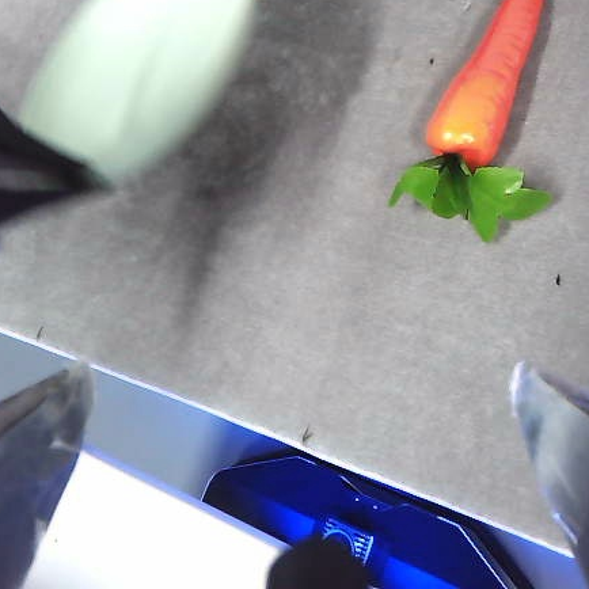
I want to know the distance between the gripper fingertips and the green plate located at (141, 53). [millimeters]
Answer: 311
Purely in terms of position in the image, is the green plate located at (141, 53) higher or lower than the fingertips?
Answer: higher
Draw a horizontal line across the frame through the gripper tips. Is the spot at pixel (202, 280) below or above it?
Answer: above
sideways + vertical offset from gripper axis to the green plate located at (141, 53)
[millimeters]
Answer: 103 to the left; 55 up
